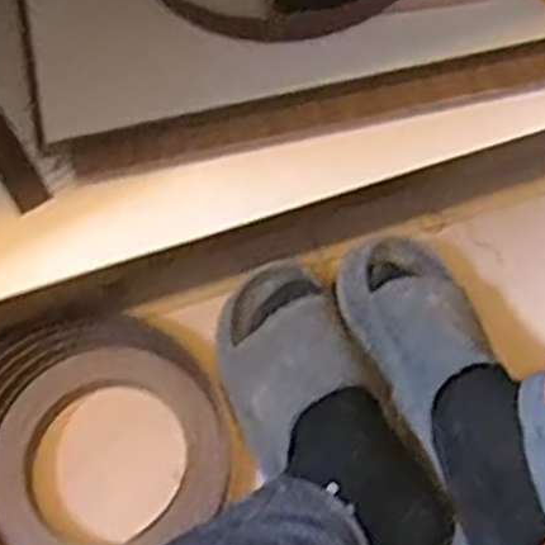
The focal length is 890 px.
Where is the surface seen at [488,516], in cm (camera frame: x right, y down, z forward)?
(15.4, 17.2, 64.1)

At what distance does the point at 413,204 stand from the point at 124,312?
0.28 meters

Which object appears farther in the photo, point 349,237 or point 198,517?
point 349,237

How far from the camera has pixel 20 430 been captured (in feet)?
2.39

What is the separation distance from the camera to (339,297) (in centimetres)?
74.6

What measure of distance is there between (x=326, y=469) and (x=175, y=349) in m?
0.18

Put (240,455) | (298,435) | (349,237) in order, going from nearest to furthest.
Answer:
(298,435)
(240,455)
(349,237)

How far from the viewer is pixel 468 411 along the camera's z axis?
0.66 m

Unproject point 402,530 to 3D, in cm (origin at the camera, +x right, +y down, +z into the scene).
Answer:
(9.5, 18.7, 66.2)

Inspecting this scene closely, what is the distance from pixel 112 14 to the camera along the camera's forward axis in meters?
0.71

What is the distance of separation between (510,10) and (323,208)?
22.1 cm

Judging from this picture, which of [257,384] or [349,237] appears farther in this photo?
[349,237]

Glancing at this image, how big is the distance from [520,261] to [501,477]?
0.23 meters

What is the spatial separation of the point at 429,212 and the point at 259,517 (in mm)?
351

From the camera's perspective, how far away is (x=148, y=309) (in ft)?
2.51

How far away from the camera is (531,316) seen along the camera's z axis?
0.79 m

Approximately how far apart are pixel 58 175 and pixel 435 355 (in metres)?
0.32

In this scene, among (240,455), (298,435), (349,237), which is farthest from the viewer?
(349,237)

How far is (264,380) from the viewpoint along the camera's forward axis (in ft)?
2.30

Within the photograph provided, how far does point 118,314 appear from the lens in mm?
759

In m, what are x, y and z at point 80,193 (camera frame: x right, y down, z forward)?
(-0.148, -0.062, 0.693)

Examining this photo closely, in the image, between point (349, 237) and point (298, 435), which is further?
point (349, 237)

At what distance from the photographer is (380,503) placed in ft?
2.19
